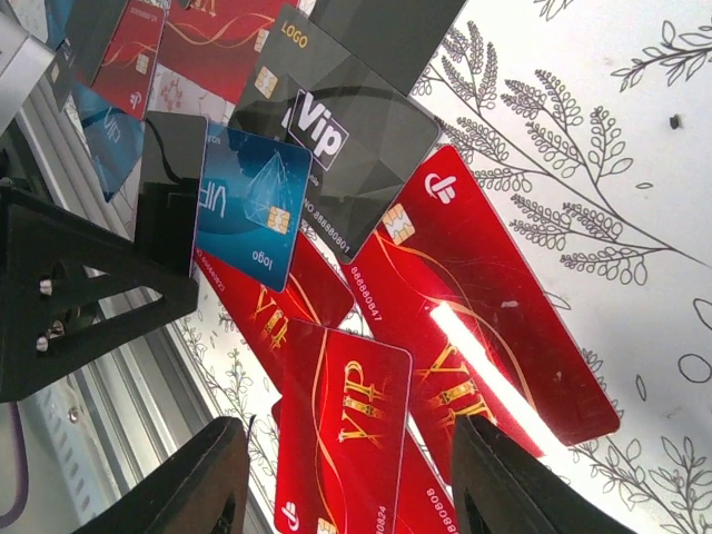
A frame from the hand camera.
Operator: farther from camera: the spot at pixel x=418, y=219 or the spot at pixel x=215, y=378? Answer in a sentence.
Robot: The spot at pixel x=215, y=378 lies farther out.
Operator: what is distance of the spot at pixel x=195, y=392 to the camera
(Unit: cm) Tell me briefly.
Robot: 21.8 cm, roughly.
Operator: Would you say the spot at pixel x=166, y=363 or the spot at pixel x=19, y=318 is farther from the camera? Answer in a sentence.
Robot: My answer is the spot at pixel x=166, y=363.
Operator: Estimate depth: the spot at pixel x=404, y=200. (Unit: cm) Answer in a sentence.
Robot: Its depth is about 14.6 cm.
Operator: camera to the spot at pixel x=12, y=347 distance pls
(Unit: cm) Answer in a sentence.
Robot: I'd estimate 16.0 cm.
